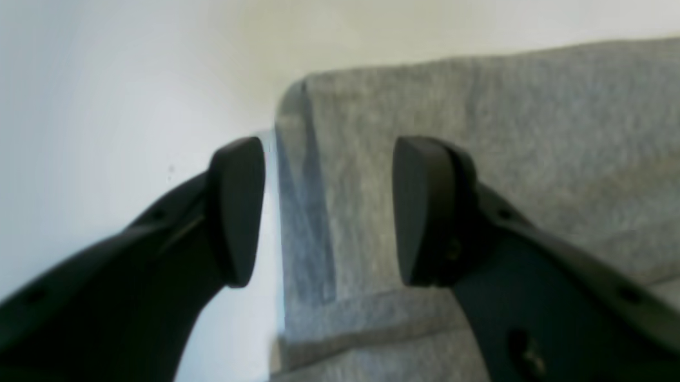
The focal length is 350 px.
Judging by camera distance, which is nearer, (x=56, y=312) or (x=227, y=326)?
(x=56, y=312)

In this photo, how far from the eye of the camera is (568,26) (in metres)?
0.18

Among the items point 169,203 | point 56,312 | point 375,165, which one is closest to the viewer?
point 56,312

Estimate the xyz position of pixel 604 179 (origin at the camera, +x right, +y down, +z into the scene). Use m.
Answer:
(0.125, -0.006, 0.165)

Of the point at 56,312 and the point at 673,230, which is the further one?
the point at 673,230

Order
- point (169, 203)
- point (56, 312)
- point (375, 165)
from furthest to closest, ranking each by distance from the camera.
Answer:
point (375, 165) > point (169, 203) > point (56, 312)

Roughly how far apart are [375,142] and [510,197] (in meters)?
0.07

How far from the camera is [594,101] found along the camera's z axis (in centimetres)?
17.1

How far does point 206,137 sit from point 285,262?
0.230ft

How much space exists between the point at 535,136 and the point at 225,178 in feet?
0.48

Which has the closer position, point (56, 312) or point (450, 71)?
point (56, 312)

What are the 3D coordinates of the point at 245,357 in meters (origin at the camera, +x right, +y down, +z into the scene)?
(-0.043, 0.077, 0.162)

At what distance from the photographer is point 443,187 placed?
81 mm

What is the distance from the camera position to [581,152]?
0.545ft

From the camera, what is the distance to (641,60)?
178 mm

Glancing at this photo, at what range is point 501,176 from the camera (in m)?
0.16

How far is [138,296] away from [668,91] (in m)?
0.24

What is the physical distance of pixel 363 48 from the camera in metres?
0.17

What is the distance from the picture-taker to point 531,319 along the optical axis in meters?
0.07

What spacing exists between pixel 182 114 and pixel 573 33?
20.4 centimetres

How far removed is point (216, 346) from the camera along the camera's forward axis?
6.41 inches

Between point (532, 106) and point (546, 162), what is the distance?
2.7cm

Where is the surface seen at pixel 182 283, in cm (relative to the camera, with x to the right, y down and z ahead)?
(-3.5, 2.0, 7.7)
